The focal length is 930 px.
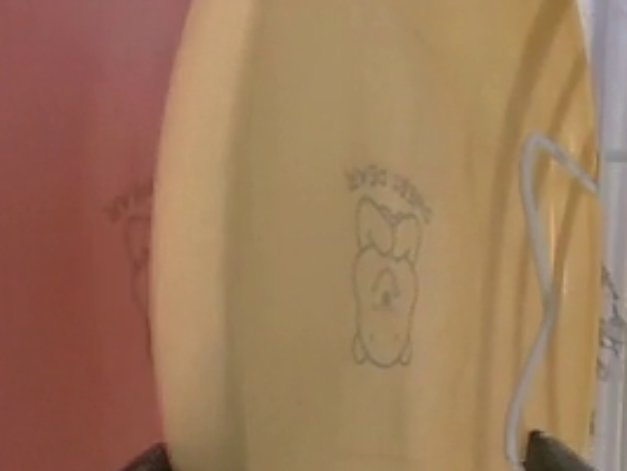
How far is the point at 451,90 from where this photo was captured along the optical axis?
213mm

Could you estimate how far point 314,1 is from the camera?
0.546 ft

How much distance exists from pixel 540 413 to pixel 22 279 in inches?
5.63

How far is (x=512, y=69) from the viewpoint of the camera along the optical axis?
0.762 feet

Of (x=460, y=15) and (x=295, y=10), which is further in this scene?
(x=460, y=15)

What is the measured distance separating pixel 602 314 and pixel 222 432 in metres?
0.194

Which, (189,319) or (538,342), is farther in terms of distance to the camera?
(538,342)

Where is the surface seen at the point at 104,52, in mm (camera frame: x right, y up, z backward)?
(-41, 36, -191)

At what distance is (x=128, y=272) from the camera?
0.191 m

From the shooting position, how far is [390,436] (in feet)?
0.602

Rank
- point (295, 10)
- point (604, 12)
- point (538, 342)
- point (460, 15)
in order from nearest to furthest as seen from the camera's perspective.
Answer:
point (295, 10) → point (460, 15) → point (538, 342) → point (604, 12)

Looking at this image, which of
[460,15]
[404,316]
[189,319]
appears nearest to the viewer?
[189,319]

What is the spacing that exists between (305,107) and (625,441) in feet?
0.561

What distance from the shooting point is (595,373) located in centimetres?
27.8

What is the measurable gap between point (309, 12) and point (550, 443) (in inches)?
3.32

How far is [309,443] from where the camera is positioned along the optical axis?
159 mm

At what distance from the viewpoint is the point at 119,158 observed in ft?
0.632

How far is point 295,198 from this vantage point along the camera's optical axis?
0.534ft

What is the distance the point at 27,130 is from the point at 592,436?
0.196 m

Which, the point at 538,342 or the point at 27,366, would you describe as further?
the point at 538,342

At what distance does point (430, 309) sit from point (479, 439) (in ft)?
0.125

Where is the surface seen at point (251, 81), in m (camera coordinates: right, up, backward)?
(-0.008, 0.021, -0.131)

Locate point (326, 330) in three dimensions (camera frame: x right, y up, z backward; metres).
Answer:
(0.002, -0.018, -0.168)
